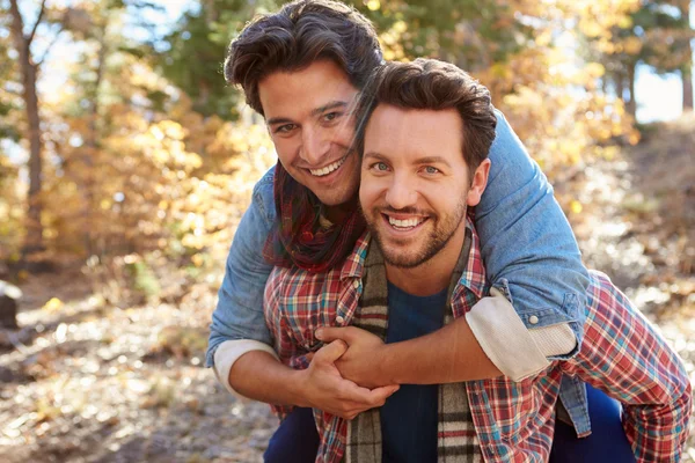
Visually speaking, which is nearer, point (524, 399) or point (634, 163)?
point (524, 399)

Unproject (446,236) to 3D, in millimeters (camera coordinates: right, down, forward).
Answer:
(298, 16, 2078)

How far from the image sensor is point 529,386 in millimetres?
2105

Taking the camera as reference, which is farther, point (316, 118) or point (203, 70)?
point (203, 70)

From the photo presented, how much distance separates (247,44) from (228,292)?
2.91 feet

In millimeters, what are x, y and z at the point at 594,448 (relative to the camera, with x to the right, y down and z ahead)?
(815, 716, 2275)

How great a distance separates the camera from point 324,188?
2400mm

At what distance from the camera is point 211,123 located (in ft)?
29.9

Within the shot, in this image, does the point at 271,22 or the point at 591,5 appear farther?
the point at 591,5

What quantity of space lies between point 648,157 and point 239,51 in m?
12.8

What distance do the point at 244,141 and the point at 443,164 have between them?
360 cm

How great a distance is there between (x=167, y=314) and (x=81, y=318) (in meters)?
1.55

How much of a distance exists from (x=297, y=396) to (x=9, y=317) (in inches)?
313

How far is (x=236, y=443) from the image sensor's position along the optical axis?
457 centimetres

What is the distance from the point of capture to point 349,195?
2383mm

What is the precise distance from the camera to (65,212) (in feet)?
39.5

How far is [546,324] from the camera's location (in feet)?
6.10

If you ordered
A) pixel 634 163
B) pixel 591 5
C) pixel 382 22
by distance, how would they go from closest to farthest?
pixel 382 22 → pixel 591 5 → pixel 634 163

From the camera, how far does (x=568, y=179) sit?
28.5 ft

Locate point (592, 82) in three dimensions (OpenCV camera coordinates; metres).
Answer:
(2.19, -1.33, 6.18)

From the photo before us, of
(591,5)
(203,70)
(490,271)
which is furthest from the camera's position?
(203,70)

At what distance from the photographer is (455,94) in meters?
2.00

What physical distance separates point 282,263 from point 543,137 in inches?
161
